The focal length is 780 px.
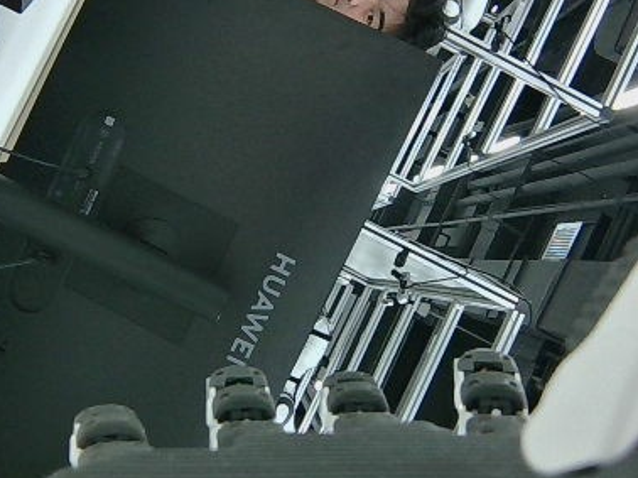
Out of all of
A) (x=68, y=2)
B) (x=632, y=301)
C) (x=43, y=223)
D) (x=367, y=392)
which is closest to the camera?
(x=632, y=301)

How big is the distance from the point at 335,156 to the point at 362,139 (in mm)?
28

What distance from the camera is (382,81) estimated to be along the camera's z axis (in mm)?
681

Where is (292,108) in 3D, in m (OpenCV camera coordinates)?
(-0.023, -0.114, 0.684)

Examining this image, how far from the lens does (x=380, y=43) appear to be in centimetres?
68.2

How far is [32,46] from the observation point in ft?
2.892

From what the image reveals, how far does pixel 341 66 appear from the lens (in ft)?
2.239

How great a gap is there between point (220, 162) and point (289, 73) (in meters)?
0.100

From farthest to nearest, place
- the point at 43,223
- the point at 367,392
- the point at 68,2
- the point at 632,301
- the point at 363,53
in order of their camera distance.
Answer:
1. the point at 68,2
2. the point at 363,53
3. the point at 43,223
4. the point at 367,392
5. the point at 632,301

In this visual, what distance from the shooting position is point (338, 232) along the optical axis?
68.4cm

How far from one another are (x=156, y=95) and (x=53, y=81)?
96 mm

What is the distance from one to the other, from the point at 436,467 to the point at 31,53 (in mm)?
899

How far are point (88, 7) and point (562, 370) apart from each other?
0.691 m

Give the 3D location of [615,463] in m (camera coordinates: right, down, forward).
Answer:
(0.029, 0.022, 0.077)

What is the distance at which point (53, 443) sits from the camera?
71.3 cm

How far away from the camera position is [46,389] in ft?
2.325

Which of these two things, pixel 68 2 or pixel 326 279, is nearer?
pixel 326 279

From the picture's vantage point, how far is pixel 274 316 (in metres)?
0.688

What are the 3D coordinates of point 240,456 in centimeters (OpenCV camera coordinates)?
(-1.0, 2.6, 9.6)

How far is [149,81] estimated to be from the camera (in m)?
0.690

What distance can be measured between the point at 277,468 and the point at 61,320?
650 mm

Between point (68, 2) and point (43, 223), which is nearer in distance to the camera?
point (43, 223)

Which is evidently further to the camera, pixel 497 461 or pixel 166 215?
pixel 166 215
